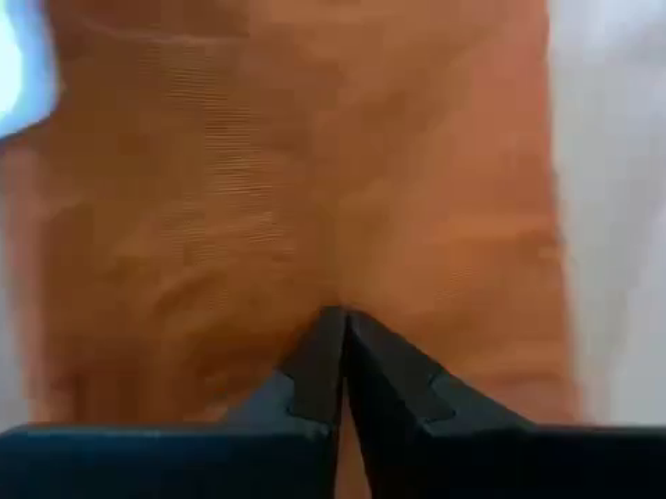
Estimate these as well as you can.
### How far away does point (382, 279) sit from the point where this was shot?
~114 millimeters.

### How far away does point (163, 107) sit from the point where this was shot?
~94 millimeters.

### How far away does point (280, 280) sit from the point where this was shot?
~104 millimeters.

### How far away does point (118, 229) sit from the point where this was shot?
~91 millimeters.

